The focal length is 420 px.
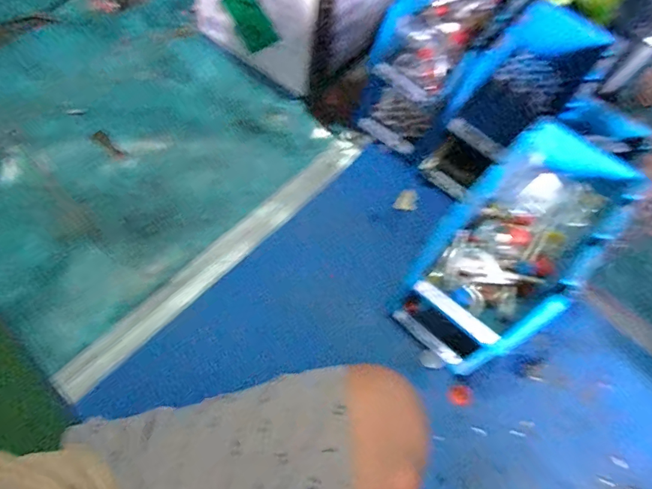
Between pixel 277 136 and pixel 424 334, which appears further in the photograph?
pixel 277 136

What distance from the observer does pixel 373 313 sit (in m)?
0.62

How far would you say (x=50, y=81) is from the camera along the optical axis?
2.516ft

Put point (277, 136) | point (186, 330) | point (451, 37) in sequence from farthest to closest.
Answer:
point (277, 136), point (451, 37), point (186, 330)

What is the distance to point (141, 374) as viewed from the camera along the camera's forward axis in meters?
0.56

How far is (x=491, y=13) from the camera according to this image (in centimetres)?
68.6

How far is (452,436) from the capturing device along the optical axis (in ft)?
1.86

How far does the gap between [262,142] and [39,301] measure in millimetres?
425

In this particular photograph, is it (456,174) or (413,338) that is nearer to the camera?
(413,338)

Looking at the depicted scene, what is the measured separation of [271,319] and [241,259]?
10.1 cm

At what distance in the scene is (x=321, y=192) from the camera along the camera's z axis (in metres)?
0.71

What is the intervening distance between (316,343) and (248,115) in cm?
43.1

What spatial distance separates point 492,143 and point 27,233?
0.70 meters

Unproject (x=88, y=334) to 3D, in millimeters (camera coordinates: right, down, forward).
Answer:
(-326, 124, 573)

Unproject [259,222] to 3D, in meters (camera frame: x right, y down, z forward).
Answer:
(-0.107, -0.035, 0.681)

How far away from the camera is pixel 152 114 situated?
757 mm

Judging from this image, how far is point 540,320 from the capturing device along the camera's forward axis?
0.44 metres

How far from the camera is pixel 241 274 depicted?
24.63 inches

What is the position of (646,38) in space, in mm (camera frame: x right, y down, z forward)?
(527, -339, 710)

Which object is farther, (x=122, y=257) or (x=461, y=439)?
(x=122, y=257)

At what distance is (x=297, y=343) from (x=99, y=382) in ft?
0.86

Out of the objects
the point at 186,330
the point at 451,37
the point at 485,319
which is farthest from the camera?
the point at 451,37

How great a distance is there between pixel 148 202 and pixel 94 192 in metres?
0.09
